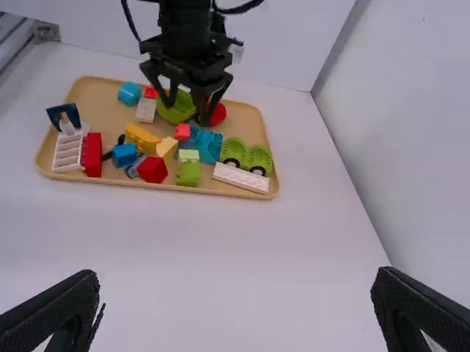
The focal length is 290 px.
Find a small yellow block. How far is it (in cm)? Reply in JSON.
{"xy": [167, 147], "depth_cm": 45.9}
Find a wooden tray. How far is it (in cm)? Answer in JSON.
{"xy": [106, 116], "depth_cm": 51.3}
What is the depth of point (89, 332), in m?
0.090
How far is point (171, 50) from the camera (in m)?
0.332
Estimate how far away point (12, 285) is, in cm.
30.6
